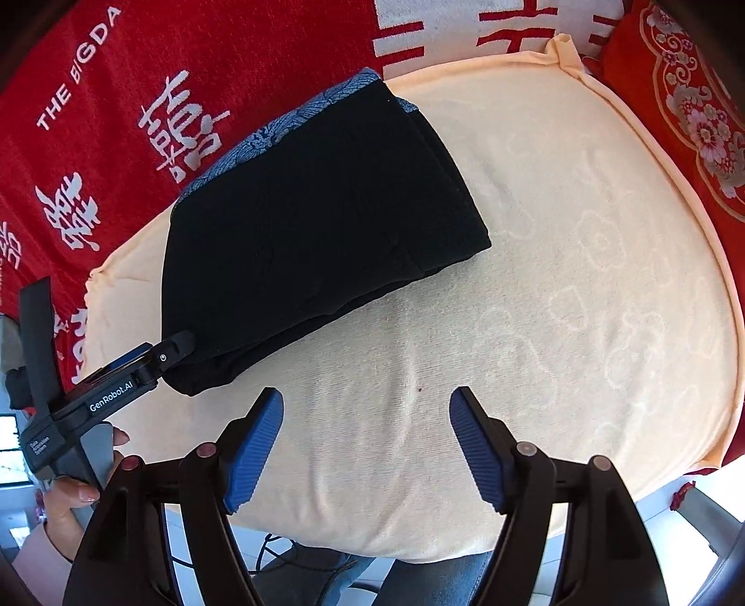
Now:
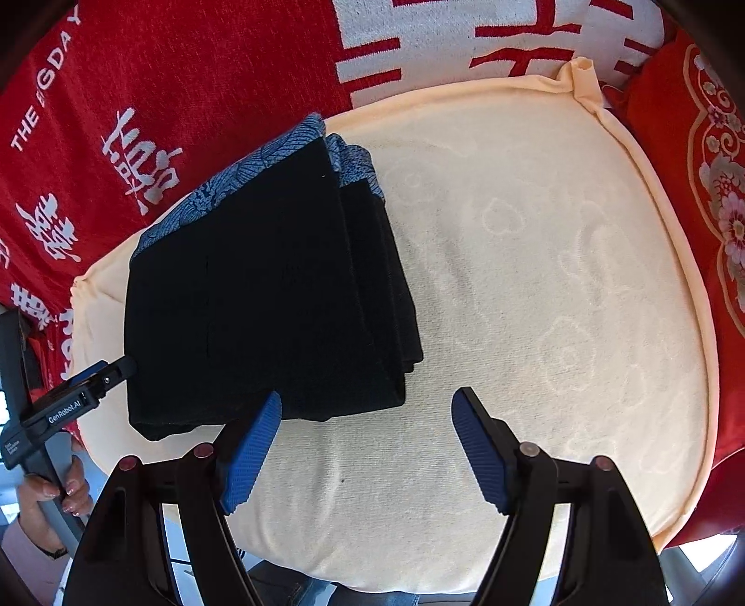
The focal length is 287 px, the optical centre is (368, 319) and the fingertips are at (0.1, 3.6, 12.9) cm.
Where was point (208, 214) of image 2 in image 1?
[268, 151]
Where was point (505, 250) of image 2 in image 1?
[530, 166]
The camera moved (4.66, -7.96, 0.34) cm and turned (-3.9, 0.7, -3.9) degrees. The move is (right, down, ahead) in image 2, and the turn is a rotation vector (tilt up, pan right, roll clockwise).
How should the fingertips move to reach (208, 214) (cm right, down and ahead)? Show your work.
Same point in image 1: (268, 151)
Lens distortion: too large to triangulate
Estimated depth ≈ 18.2 cm
Right of the camera ≈ -12.1 cm
Down from the camera ≈ -7.9 cm
From the fingertips = (right, down, depth) - fingertips = (-12.1, -7.9, 18.2) - (0.1, 3.6, 12.9) = (-12.2, -11.5, 5.3) cm
Would the fingertips close on that exact spot? no
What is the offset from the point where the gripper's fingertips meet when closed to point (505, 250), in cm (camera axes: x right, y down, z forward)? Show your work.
Same point in image 1: (530, 166)
Lens distortion: too large to triangulate
Estimated depth ≈ 16.8 cm
Right of the camera ≈ 8.9 cm
Down from the camera ≈ -4.5 cm
From the fingertips = (right, down, depth) - fingertips = (8.9, -4.5, 16.8) - (0.1, 3.6, 12.9) = (8.8, -8.1, 3.9) cm
Would the fingertips close on that exact spot? no
